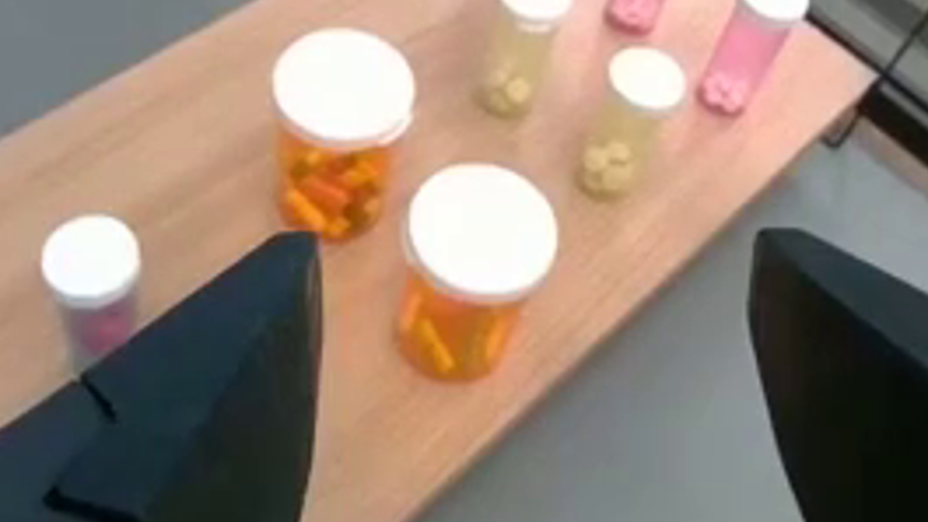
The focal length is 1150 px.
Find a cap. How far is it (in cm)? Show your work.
Position in the image: (481, 215)
Edge pixels: (407, 234), (555, 234)
Size in pixels = 555 - 407 = 148 px
Actual size ~ 4.4 cm
Distance from the camera = focal length * actual size / size in pixels = 1150 * 4.4 / 148 = 34.2 cm
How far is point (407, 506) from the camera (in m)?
0.35
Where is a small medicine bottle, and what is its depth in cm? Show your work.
Position in the image: (341, 71)
Edge pixels: (278, 134), (400, 134)
Size in pixels = 400 - 278 = 122 px
Actual size ~ 3.8 cm
Distance from the camera = focal length * actual size / size in pixels = 1150 * 3.8 / 122 = 35.8 cm
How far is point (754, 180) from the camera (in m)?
0.45
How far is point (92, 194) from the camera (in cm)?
40.2
